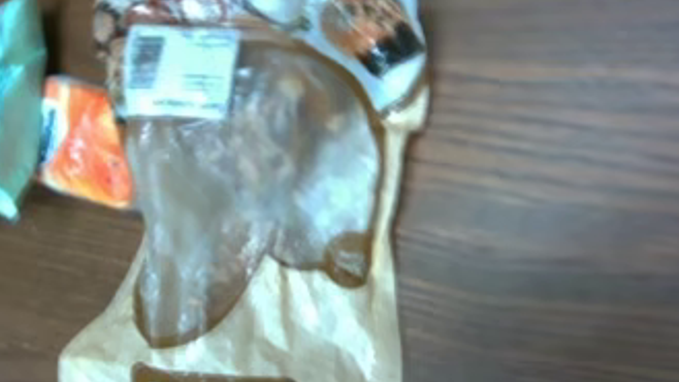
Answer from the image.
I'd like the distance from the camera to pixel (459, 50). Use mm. Its depth is about 282 mm.
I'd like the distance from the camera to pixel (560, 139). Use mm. Its depth is about 270 mm.
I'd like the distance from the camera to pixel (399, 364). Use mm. Its depth is about 283 mm.
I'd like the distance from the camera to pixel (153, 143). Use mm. Its depth is about 264 mm.
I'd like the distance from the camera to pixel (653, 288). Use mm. Its depth is about 259 mm.
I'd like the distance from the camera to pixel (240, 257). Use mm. Its depth is about 269 mm.
